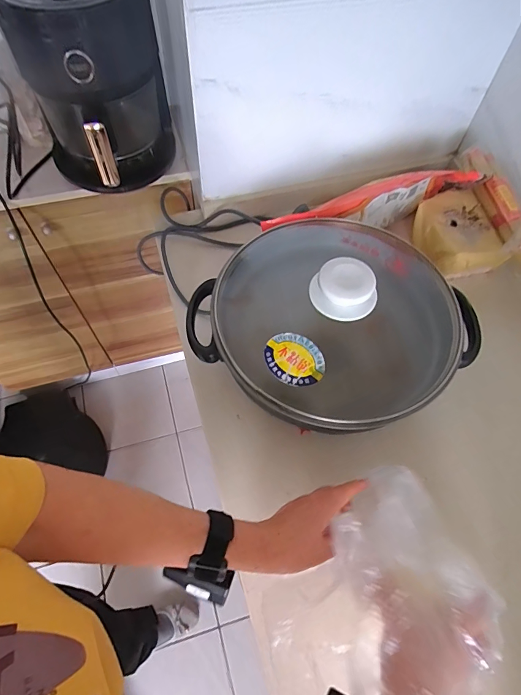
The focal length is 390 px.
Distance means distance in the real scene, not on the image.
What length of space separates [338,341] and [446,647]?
0.363 m

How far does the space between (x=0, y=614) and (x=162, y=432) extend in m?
1.156

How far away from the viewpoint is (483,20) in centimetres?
58.1

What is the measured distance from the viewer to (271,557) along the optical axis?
0.347 meters

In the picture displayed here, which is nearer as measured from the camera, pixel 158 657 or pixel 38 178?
pixel 38 178

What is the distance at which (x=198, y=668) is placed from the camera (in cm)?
98.7

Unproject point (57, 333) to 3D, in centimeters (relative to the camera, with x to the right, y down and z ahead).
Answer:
(-59.3, -3.7, 111.9)

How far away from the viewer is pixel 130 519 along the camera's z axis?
30.4 cm

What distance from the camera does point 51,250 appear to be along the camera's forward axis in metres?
0.882

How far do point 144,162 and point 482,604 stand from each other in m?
0.869

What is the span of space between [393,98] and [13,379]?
1.271m

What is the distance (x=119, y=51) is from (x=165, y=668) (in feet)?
4.466

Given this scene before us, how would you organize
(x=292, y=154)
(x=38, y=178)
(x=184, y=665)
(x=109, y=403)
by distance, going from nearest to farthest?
(x=292, y=154)
(x=38, y=178)
(x=184, y=665)
(x=109, y=403)

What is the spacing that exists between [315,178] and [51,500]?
0.666 m

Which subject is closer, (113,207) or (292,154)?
(292,154)

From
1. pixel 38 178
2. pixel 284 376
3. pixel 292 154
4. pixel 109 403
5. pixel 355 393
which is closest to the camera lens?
pixel 284 376

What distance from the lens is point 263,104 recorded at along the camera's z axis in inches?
23.43

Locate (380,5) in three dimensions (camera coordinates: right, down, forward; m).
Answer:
(0.147, -0.418, 0.516)

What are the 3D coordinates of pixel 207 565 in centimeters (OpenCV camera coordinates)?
(-4.8, 19.7, 33.1)

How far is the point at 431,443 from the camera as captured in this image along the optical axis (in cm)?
54.9

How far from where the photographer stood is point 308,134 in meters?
0.654

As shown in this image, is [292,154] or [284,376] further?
[292,154]

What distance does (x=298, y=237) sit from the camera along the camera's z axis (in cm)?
59.0
